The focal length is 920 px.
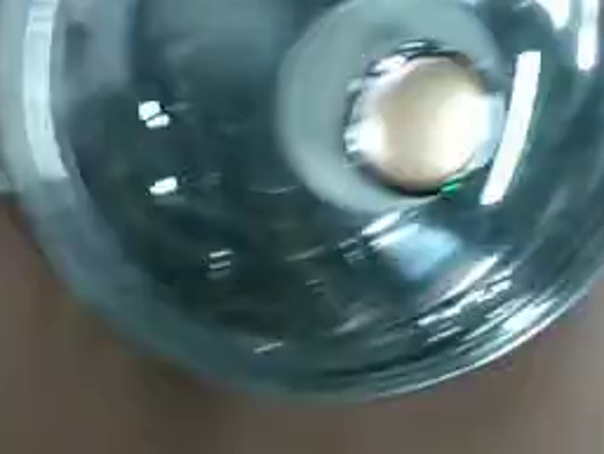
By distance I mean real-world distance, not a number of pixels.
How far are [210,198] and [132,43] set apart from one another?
0.217ft

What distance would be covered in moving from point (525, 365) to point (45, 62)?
34.6 centimetres

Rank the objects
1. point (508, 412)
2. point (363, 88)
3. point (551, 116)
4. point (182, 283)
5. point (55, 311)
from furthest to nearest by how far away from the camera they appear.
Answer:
point (508, 412)
point (55, 311)
point (551, 116)
point (182, 283)
point (363, 88)

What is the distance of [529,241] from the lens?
1.258 ft

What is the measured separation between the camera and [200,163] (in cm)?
34.8

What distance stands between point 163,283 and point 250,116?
7.1 centimetres

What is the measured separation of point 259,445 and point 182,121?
0.229 m

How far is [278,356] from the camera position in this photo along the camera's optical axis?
0.351m

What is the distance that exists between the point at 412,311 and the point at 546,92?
0.101 metres

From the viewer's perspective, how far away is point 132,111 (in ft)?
1.084

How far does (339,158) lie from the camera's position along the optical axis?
0.890ft

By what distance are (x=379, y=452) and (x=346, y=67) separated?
0.313 metres

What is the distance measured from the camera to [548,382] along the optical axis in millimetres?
544

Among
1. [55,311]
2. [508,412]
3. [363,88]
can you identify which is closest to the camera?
[363,88]

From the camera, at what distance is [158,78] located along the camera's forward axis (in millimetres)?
335

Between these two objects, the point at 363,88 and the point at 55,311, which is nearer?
the point at 363,88

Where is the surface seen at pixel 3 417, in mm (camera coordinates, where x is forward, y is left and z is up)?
(459, 155, -99)

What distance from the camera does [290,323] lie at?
35.8 cm

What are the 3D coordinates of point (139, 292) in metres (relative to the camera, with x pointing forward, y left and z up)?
(0.325, 0.059, -0.024)

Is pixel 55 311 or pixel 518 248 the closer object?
pixel 518 248

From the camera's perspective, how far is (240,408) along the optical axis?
1.623ft

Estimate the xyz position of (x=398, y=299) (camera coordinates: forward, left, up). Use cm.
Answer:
(37.3, -3.7, -2.9)

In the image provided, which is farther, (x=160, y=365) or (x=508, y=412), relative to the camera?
(x=508, y=412)
